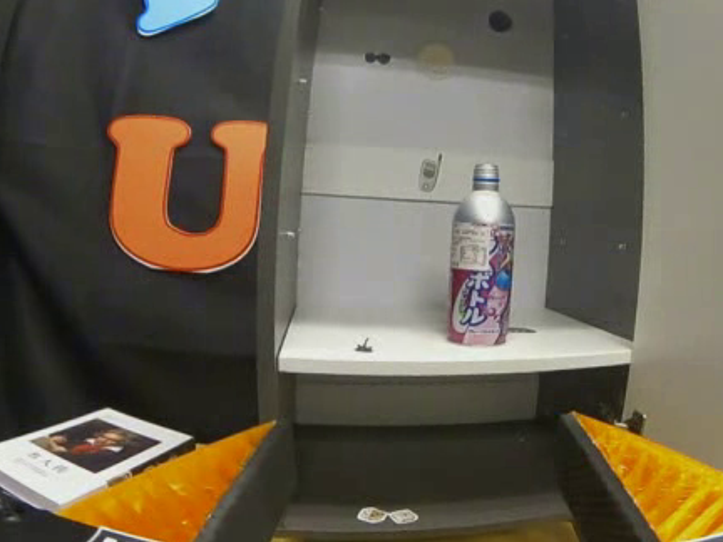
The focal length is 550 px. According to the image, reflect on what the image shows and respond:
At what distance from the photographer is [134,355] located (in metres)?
0.870

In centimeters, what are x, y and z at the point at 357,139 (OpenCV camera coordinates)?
(-0.8, -19.3, 67.8)

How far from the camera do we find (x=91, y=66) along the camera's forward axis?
2.683 feet

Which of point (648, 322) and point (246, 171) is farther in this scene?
point (246, 171)

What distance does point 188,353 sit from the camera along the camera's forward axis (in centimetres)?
86.9

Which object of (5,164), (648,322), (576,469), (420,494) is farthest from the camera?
(5,164)

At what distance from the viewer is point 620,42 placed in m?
0.478

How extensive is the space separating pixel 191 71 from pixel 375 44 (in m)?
0.372

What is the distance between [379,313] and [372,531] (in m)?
0.310

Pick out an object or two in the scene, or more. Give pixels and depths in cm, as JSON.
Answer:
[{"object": "white shelf", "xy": [444, 357], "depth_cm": 46.9}, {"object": "cabinet", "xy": [447, 87], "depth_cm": 66.9}]

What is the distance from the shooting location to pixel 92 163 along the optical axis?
828 mm

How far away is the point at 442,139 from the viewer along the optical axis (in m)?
0.680

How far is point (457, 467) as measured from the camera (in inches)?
24.55

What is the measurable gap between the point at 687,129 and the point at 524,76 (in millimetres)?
337

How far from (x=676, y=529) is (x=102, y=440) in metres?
0.681

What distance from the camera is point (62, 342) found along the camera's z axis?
2.834 ft

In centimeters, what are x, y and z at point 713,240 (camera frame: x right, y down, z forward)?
(27.8, -1.9, 35.9)

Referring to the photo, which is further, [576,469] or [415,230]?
[415,230]
